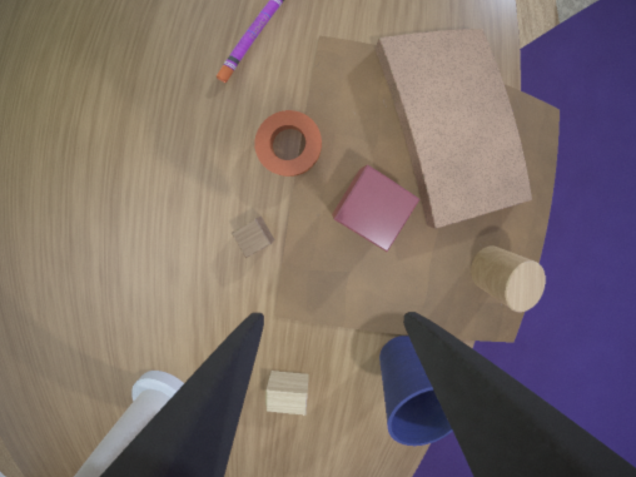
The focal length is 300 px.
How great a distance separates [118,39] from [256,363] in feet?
1.387

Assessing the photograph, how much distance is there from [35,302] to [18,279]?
5.4 cm

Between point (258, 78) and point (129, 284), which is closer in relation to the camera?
point (258, 78)

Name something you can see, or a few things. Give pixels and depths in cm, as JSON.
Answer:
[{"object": "cup", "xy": [403, 384], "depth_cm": 21.6}, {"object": "cube", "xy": [374, 207], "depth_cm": 23.2}, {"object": "cylinder", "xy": [508, 277], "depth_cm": 22.0}, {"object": "marker", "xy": [254, 30], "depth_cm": 24.6}, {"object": "box", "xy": [455, 123], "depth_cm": 24.3}, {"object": "block", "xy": [253, 237], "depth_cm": 26.4}]

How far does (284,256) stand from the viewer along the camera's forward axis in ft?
0.954

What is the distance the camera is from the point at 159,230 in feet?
0.956

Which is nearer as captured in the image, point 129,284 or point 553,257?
point 129,284

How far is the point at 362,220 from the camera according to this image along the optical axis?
23.4cm

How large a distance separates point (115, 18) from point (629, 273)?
873mm

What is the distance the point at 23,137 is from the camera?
27.2cm

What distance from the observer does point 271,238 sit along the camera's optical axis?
278 mm

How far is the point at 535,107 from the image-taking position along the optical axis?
10.22 inches

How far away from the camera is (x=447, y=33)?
22.8 cm

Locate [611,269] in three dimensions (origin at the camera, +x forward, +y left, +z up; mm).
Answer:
(375, -549, -55)

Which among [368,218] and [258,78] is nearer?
[368,218]

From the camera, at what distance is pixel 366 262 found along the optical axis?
0.953ft

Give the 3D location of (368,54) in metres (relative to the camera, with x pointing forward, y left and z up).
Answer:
(0.257, -0.050, 0.181)

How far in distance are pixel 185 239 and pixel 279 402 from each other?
0.194 m
